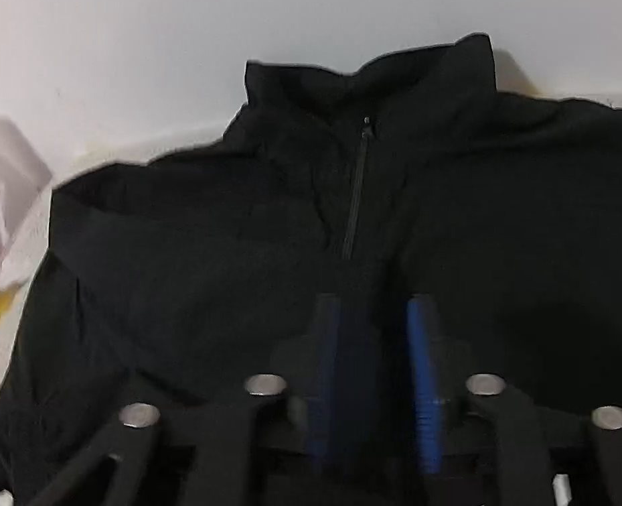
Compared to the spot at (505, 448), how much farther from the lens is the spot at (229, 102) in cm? Something like 28.3 centimeters.
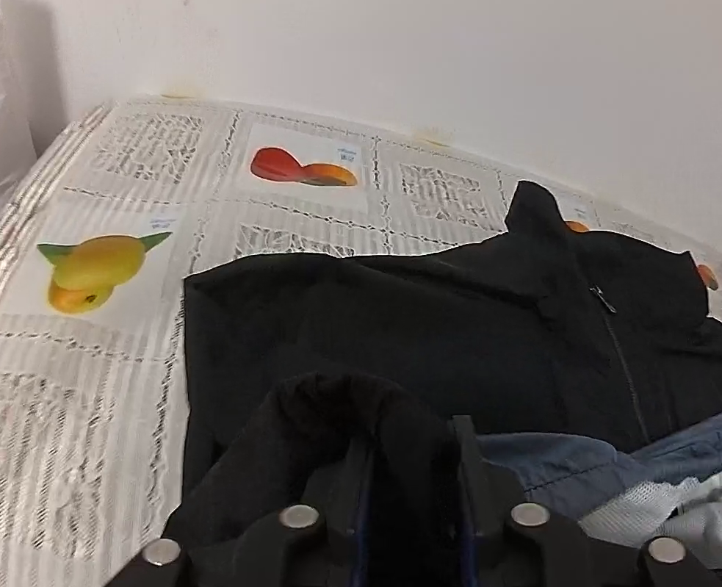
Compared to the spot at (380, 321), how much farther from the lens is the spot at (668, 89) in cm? Something like 11.4 centimeters.
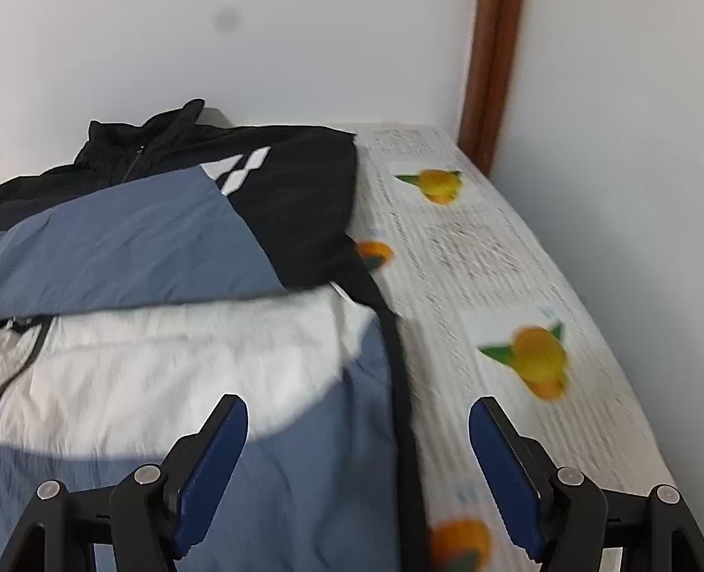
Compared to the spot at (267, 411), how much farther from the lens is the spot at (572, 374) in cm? Something like 3.9 centimeters.
